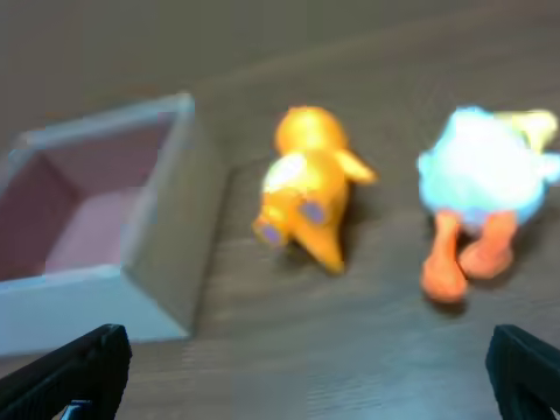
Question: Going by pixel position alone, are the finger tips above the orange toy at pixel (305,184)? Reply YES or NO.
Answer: NO.

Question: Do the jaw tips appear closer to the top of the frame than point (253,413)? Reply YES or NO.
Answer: YES.

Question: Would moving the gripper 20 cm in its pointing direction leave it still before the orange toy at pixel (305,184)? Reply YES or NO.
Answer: NO.

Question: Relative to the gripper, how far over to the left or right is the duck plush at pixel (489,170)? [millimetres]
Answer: Right 112 mm.

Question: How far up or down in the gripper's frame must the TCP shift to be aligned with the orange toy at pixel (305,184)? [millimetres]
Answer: Down 22 mm.

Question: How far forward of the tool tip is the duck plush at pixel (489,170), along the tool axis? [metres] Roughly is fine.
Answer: About 0.15 m.

